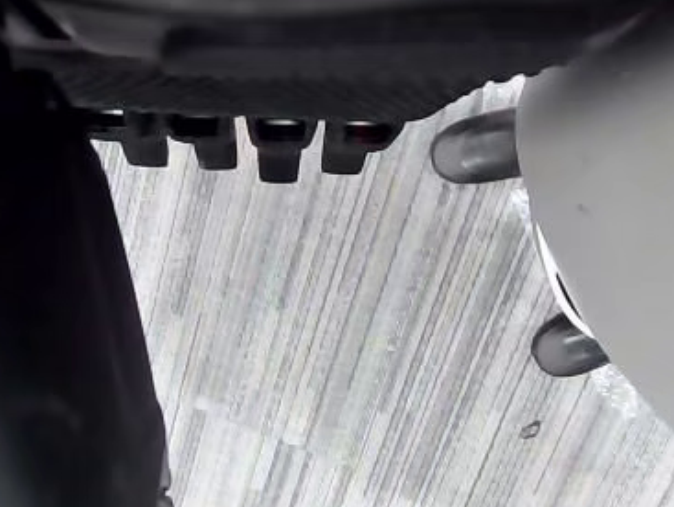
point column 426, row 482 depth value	69.0 centimetres
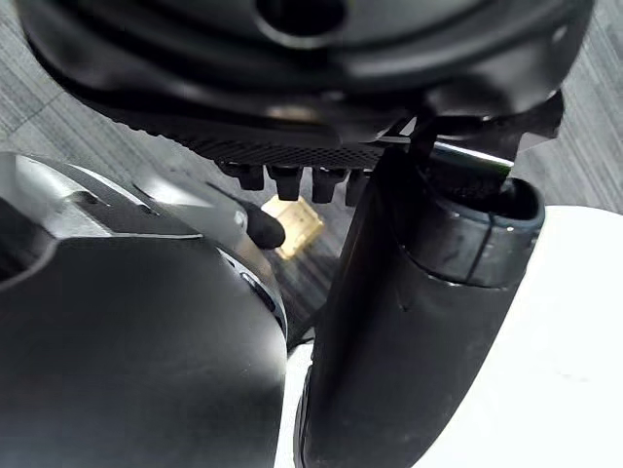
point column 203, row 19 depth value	3.8 centimetres
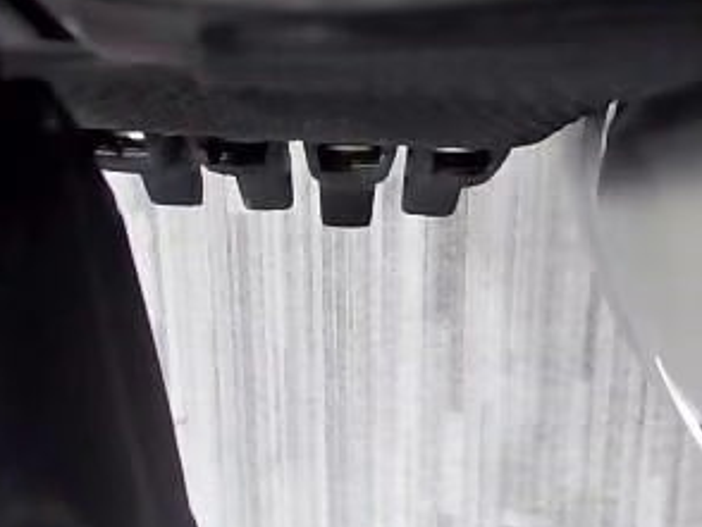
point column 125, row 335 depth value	7.9 centimetres
